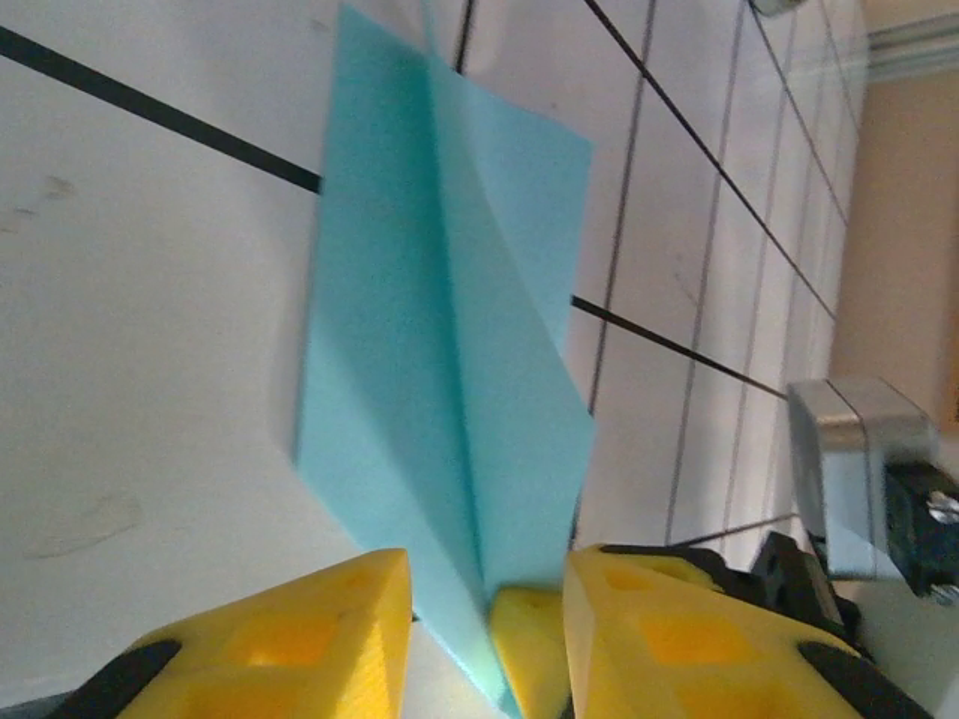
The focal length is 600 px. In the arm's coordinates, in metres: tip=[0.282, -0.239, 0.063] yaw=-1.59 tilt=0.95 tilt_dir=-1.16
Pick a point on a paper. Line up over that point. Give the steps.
Paper: pixel (447, 426)
Spot straight below the gripper: (285, 504)
Gap right in the image ~ 0.051 m
Gap up in the image ~ 0.008 m
Image right, in the arm's axes = (cos(yaw), sin(yaw)) = (cos(-1.59), sin(-1.59)) = (-0.019, -1.000)
Image up, in the arm's axes = (-sin(yaw), cos(yaw)) = (1.000, -0.019)
Move = gap right * image right + gap up * image up = 0.051 * (-0.019, -1.000) + 0.008 * (1.000, -0.019) = (0.007, -0.051) m
Target = tip + move = (0.282, -0.239) + (0.007, -0.051) = (0.289, -0.290) m
Distance to move = sqrt(0.007**2 + (-0.051)**2) = 0.051 m
Already lined up (within 0.02 m)? 0.051 >= 0.02, so no
